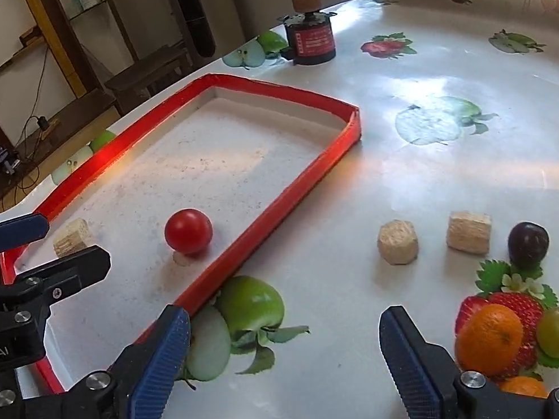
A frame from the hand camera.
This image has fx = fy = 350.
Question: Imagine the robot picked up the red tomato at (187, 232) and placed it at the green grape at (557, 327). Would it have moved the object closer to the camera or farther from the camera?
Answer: Closer

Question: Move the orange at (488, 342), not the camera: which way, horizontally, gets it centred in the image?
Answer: Left

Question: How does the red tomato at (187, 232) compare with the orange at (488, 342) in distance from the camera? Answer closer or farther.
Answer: Farther

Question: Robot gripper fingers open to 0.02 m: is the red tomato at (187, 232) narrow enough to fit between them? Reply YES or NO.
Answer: NO

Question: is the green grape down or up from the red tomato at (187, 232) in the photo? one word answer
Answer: Down

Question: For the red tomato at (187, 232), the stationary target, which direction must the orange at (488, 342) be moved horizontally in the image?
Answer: Left

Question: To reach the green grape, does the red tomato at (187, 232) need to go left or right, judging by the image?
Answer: Right

